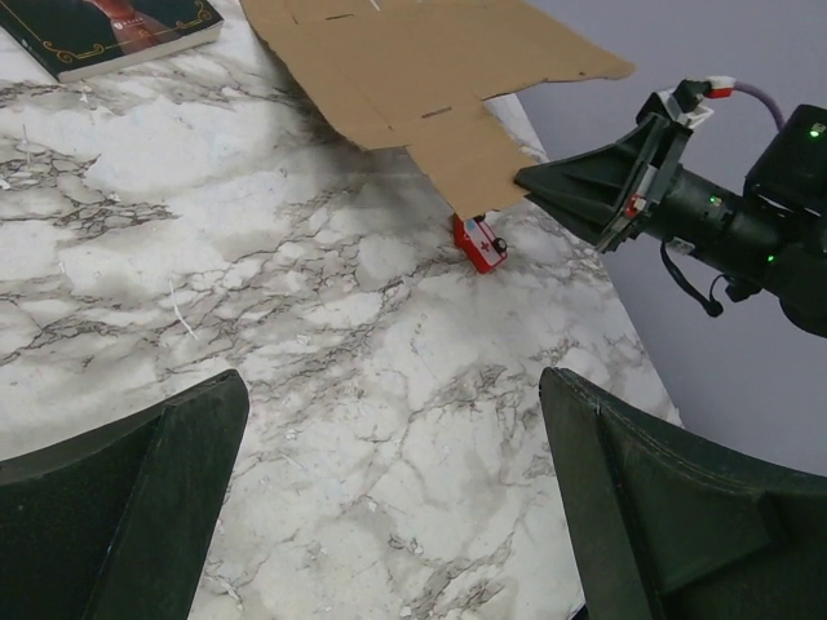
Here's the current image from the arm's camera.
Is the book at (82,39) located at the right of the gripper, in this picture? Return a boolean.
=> False
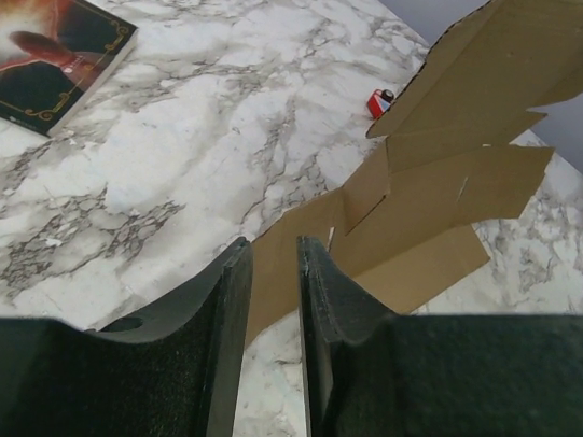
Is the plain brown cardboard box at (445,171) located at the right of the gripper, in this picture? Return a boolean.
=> True
